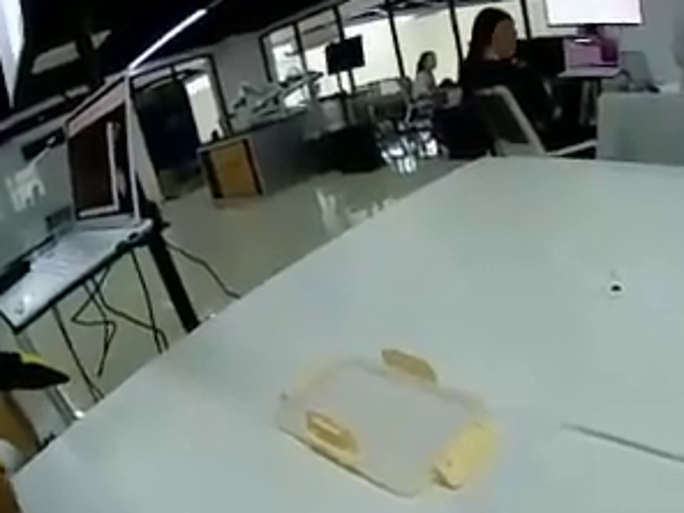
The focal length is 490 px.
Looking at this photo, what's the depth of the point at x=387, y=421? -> approximately 15.3 inches
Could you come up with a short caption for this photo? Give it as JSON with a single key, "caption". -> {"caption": "A clear item with yellow clips on a white table in an office"}
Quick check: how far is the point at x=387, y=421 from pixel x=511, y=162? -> approximately 35.2 inches
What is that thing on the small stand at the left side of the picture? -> An open laptop
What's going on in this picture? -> A tilted view across a white tabletop shows a clear, rectangular item with yellow clips, with a laptop on a stand to the left and people sitting in an office behind.
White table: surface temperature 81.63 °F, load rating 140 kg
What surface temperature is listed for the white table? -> 81.63 °F
